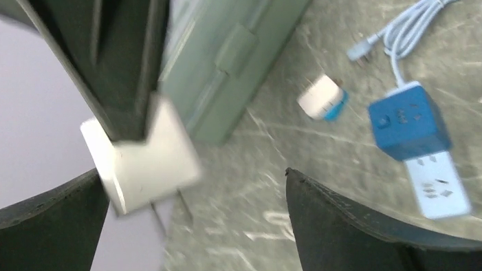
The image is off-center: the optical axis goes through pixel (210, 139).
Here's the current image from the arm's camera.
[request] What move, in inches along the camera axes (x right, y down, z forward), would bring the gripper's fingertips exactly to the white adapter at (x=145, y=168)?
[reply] -0.8, -0.2, -1.1
